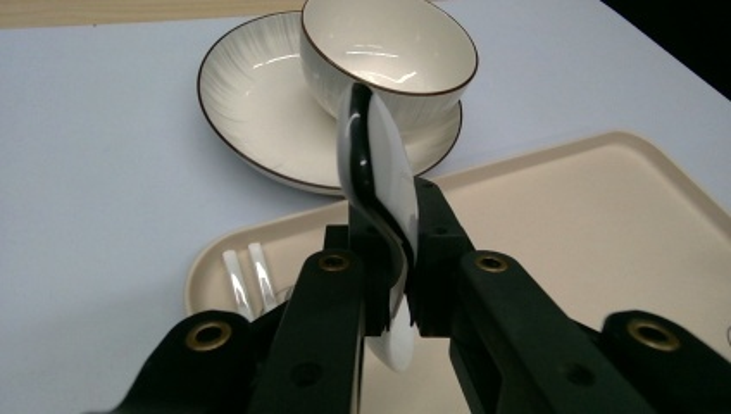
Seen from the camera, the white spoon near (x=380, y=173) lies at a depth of 72 millimetres.
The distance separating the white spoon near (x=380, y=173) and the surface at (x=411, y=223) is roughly 17 millimetres.
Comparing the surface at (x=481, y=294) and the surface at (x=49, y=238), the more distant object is the surface at (x=49, y=238).
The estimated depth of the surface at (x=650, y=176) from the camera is 316 millimetres.
